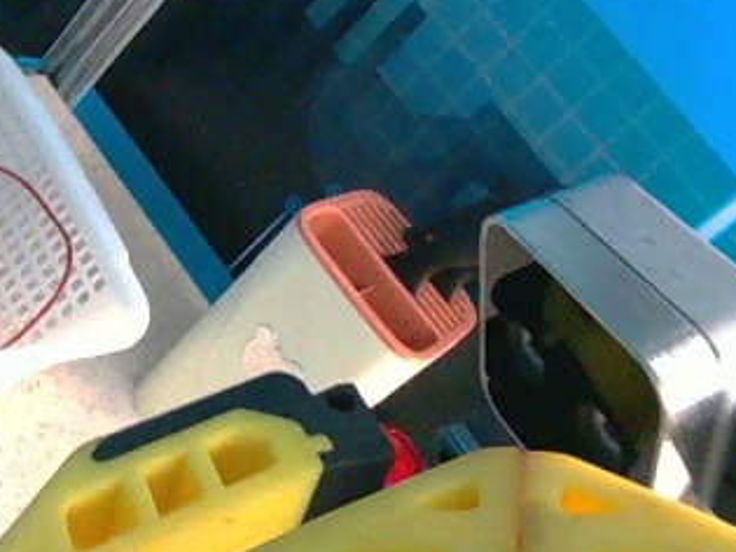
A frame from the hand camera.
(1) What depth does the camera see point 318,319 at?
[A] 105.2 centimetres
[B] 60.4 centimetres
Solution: [B] 60.4 centimetres
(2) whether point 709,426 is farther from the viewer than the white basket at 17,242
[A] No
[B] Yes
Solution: [A] No
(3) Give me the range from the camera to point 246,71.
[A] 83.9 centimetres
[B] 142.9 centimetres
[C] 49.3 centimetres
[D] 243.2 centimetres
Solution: [A] 83.9 centimetres
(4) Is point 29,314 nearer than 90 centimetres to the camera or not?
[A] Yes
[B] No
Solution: [A] Yes
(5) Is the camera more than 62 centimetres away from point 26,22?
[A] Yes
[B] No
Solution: [A] Yes
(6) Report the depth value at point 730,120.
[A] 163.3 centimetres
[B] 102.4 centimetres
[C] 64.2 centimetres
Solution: [C] 64.2 centimetres
